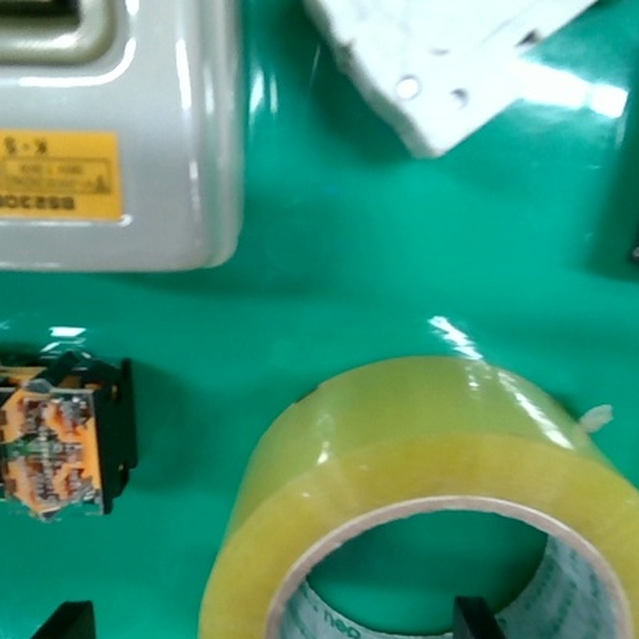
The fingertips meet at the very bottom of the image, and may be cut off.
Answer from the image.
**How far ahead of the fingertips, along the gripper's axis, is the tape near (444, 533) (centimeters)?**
1.7 centimeters.

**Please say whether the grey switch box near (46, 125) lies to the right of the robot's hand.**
No.

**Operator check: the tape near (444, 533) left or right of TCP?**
Right.

